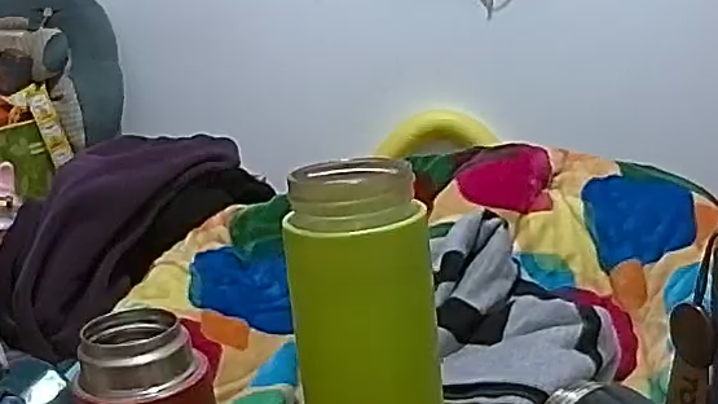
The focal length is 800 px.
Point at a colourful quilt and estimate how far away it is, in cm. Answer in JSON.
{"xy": [609, 232], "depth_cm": 101.5}
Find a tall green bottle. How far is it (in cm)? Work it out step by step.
Pixel: (359, 227)
Edges: (299, 365), (436, 353)
Apparent span = sqrt((436 - 299)^2 + (365 - 353)^2) = 138 px
True span ≈ 5.9 cm
Distance = focal length * true span / apparent span = 800 * 5.9 / 138 = 34.2 cm
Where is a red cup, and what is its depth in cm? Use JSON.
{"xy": [142, 385], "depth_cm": 30.4}
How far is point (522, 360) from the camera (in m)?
0.660
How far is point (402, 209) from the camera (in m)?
0.327
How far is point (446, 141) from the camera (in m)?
2.039
